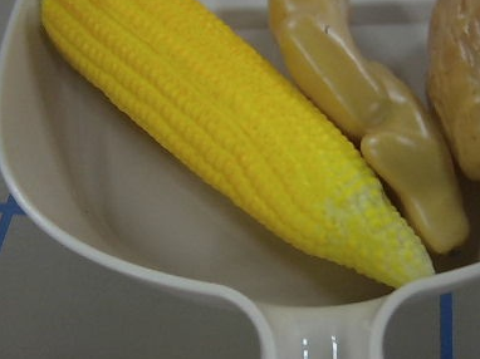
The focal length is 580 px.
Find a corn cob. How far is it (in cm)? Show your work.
Position in the image: (127, 28)
Endpoints: (180, 160), (266, 62)
Size in the image = √((266 − 180)² + (160 − 62)²) = 130 px
Physical size ≈ 4.2 cm
Depth = focal length × physical size ÷ size in the image = 580 × 4.2 ÷ 130 = 18.7 cm
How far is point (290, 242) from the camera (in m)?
0.181
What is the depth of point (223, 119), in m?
0.179
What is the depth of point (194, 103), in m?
0.182
